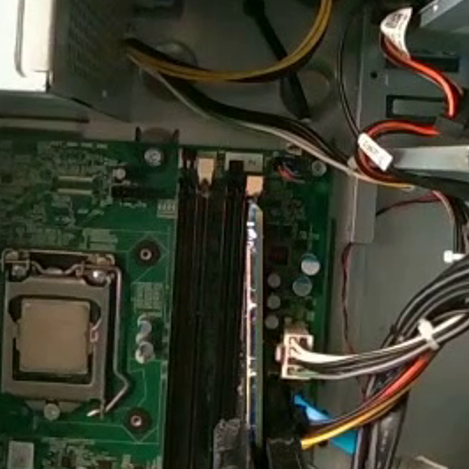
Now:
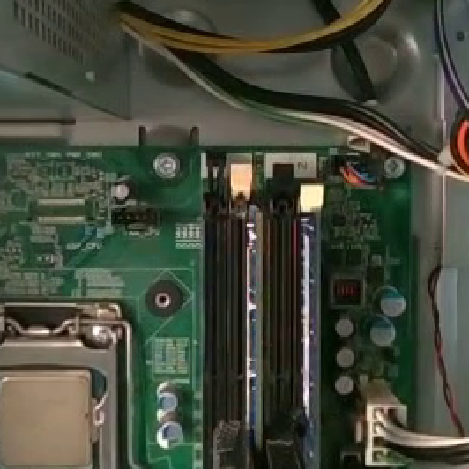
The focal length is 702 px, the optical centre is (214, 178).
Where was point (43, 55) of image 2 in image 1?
[80, 85]
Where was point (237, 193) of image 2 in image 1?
[202, 179]
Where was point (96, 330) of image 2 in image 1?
[95, 273]
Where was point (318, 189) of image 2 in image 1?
[259, 179]
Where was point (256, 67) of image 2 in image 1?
[224, 89]
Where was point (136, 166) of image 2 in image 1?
[132, 156]
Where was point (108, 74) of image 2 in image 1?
[116, 91]
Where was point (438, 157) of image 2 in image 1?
[347, 162]
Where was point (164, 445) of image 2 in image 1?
[140, 360]
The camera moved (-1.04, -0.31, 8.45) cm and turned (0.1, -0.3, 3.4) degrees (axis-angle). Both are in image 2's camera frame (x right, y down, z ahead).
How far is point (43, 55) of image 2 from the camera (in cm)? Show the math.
Same point in image 1: (80, 85)
Lens distortion: small
Corrected for the turn = (80, 85) rotated by (-0.1, 0.3, -3.4) degrees = (79, 94)
Disparity in y = 94 - 55 = 39 px
Pixels from centre = 94 - 178 = -84 px
Depth = (focal length * move down - pixels from centre * move ahead) / disparity = (702 * (-0.31) - (-84) * 8.45) / 39 = (-217.62 - (-709.8)) / 39 = 492.18 / 39 = 12.6 cm
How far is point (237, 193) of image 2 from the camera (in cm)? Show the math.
Same point in image 1: (202, 179)
Lens distortion: small
Corrected for the turn = (202, 179) rotated by (-0.1, 0.3, -3.4) degrees = (206, 181)
Disparity in x = 206 - 237 = -31 px
Pixels from centre = 206 - 214 = -8 px
Depth = (focal length * move right - pixels from centre * move ahead) / disparity = (702 * (-1.04) - (-8) * 8.45) / (-31) = (-730.08 - (-67.6)) / (-31) = -662.48 / (-31) = 21.4 cm
